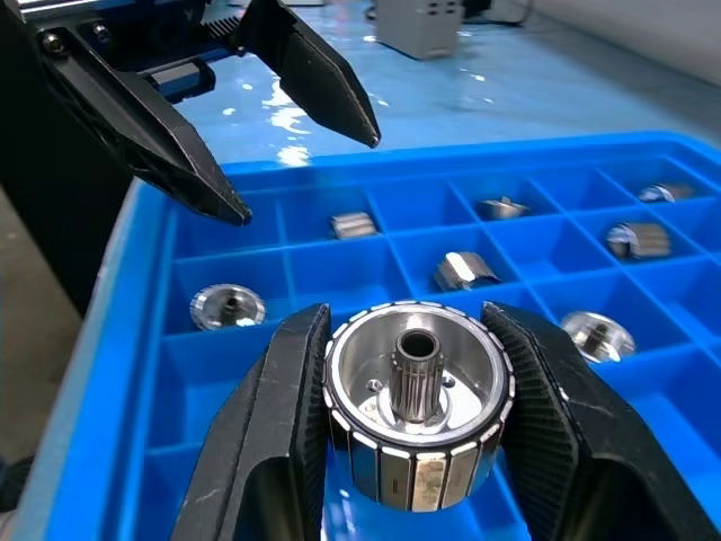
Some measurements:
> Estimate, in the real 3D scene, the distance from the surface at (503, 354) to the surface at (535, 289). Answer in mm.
Measured in 3D, the distance from the surface at (503, 354) to the surface at (535, 289) is 144 mm.
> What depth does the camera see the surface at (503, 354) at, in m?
Relative to the camera, the surface at (503, 354) sits at a depth of 0.080 m.
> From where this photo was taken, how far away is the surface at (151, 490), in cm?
The surface at (151, 490) appears at a camera distance of 13.1 cm.
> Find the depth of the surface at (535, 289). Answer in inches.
In this image, the depth of the surface at (535, 289) is roughly 8.3 in.
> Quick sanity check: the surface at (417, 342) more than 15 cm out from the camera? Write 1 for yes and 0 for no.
0
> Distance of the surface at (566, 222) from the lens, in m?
From the viewpoint of this photo, the surface at (566, 222) is 0.254 m away.
